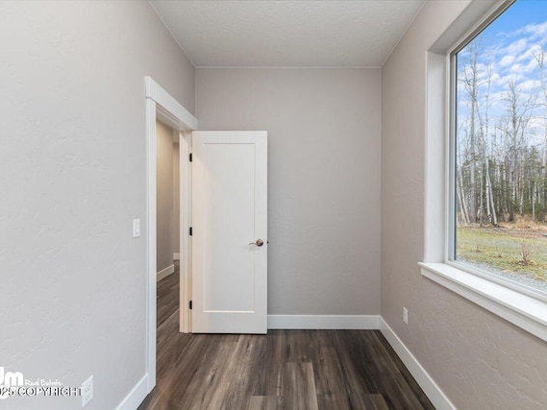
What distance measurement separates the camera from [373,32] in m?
2.49

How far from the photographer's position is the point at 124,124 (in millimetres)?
1834

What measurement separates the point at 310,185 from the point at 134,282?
6.26 ft

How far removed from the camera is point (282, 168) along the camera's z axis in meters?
3.21

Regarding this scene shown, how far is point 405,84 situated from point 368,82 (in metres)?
0.71

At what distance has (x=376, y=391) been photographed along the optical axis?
209 cm

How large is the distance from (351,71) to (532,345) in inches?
110

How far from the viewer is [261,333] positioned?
3.04 metres

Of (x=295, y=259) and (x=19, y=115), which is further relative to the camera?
(x=295, y=259)

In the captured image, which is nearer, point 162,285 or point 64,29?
point 64,29

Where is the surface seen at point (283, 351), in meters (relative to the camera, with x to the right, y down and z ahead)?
(0.09, 1.30, 2.68)

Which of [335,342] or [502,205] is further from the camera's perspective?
[335,342]

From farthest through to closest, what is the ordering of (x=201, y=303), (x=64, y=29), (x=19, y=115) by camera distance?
(x=201, y=303) > (x=64, y=29) > (x=19, y=115)

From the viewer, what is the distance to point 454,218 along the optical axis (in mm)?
2075

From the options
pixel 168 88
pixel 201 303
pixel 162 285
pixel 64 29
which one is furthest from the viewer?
pixel 162 285

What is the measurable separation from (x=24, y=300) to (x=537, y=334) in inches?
76.7

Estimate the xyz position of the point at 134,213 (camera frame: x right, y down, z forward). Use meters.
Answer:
(-0.87, 0.05, 1.95)

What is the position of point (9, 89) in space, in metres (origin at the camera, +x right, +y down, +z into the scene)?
(-0.92, -0.40, 1.10)

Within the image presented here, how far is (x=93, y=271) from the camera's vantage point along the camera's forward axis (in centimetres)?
156

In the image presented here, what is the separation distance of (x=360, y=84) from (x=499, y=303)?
2506 millimetres

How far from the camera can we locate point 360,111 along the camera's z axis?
3161mm

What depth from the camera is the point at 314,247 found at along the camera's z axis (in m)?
3.21

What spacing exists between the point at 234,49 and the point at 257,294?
2.35m
